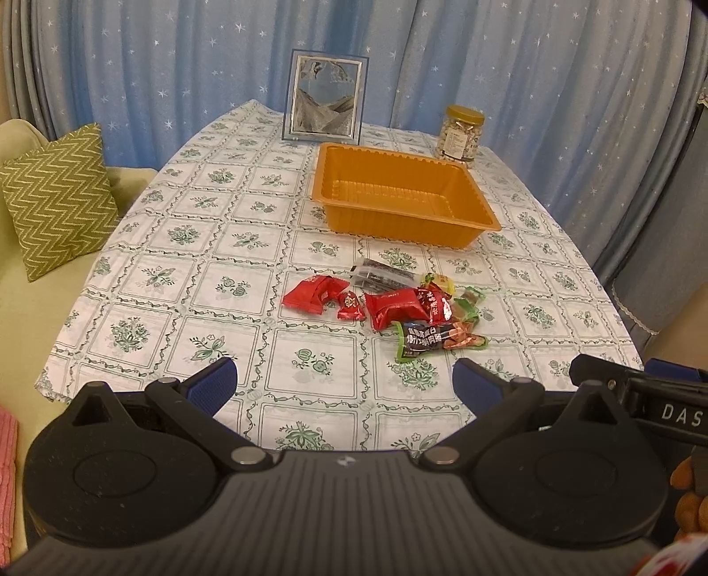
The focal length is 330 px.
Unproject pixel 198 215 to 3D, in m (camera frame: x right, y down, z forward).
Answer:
(-0.225, -0.100, 0.461)

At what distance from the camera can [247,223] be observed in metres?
0.46

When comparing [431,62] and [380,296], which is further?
[431,62]

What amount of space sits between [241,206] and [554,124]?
3.564ft

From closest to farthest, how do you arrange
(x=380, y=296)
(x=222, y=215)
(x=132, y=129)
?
(x=380, y=296), (x=222, y=215), (x=132, y=129)

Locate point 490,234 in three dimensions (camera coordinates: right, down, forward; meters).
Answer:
(0.257, -0.082, 0.542)

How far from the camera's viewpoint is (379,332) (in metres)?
0.35

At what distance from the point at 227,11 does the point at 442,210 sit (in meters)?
0.83

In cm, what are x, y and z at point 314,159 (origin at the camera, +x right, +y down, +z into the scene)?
(-6.3, -24.6, 64.0)

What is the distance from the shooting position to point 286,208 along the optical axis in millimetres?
503

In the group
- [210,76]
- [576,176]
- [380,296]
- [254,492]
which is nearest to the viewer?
[254,492]

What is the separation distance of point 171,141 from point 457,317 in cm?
105.4

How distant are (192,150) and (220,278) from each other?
40.2cm

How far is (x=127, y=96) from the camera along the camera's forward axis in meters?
0.84

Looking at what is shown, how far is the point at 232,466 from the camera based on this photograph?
5.5 cm

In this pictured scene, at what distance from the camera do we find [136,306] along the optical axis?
0.32 metres

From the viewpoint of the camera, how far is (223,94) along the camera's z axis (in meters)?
0.86

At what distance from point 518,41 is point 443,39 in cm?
23.4

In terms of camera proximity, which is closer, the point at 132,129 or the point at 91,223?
the point at 91,223

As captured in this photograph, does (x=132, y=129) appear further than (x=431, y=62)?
Yes

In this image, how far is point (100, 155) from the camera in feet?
2.48

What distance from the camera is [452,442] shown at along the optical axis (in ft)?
0.21

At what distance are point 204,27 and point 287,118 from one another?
0.49 metres
